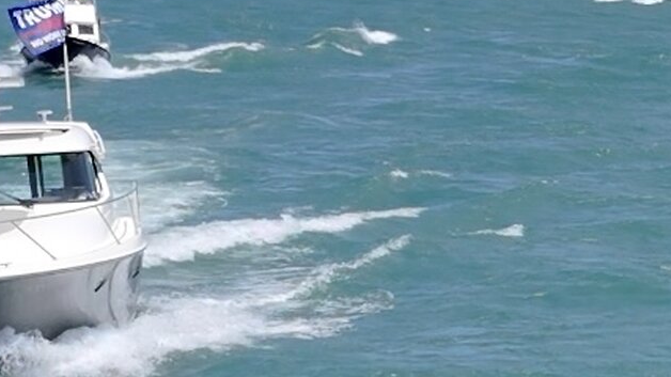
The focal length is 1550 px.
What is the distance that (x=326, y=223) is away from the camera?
31.8m

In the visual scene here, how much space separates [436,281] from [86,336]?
7.57 meters

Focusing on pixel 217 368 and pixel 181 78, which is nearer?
pixel 217 368

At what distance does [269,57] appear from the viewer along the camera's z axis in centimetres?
7057

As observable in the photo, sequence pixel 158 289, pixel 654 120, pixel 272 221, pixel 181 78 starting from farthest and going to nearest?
pixel 181 78 → pixel 654 120 → pixel 272 221 → pixel 158 289

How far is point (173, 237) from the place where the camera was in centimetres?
3021

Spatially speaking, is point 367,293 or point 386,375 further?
point 367,293

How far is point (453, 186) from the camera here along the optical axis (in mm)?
36049

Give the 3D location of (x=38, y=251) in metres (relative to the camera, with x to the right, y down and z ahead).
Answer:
(-3.96, 0.84, 20.90)

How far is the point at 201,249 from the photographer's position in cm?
2935

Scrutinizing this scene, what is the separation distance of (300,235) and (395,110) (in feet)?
68.8

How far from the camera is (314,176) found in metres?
37.5

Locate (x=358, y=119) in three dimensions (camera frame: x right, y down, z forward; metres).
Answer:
(0.72, -2.18, 48.73)

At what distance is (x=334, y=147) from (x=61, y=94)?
1763 cm

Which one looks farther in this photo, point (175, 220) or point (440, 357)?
point (175, 220)

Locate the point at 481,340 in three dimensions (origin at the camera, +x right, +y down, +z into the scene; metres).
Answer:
(2.19, 2.28, 23.48)

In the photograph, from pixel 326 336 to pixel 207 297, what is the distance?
307 cm

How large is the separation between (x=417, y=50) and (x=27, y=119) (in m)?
31.4

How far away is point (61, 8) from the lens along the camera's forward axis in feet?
138

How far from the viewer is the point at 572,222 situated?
32.1 m

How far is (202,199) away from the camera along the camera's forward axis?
34581mm

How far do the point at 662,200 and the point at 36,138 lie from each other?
16727mm

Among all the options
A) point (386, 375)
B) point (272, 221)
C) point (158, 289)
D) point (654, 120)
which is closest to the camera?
point (386, 375)
